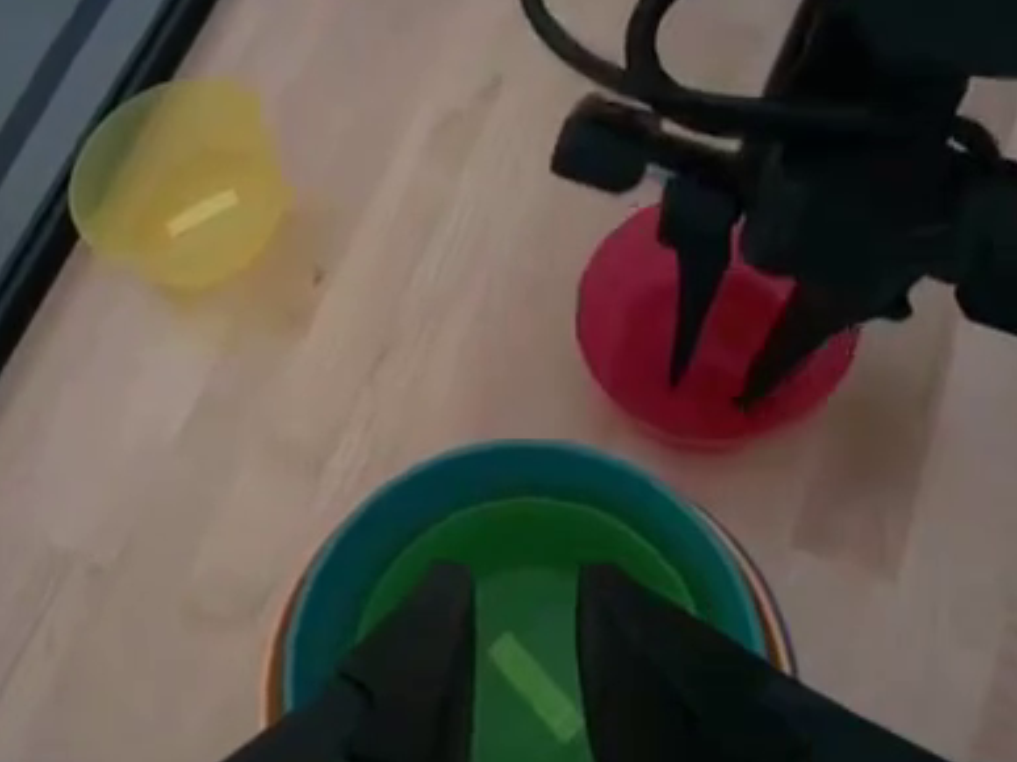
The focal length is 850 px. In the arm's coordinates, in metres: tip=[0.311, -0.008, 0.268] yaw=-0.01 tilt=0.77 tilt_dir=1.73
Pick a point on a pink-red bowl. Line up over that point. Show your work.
Pink-red bowl: pixel (645, 332)
Going straight down, the gripper lands at: (591, 756)
Error right in the image ~ 0.038 m
Error up in the image ~ 0.188 m
Image right, in the arm's axes = (cos(yaw), sin(yaw)) = (cos(-0.01), sin(-0.01)) = (1.000, -0.010)
Image up, in the arm's axes = (-sin(yaw), cos(yaw)) = (0.010, 1.000)
Move = error right * image right + error up * image up = 0.038 * (1.000, -0.010) + 0.188 * (0.010, 1.000) = (0.040, 0.188) m
New position = tip + move = (0.311, -0.008) + (0.040, 0.188) = (0.351, 0.180) m
Distance to move = sqrt(0.040**2 + 0.188**2) = 0.192 m
Lined up before moving (within 0.02 m)? 0.192 >= 0.02, so no
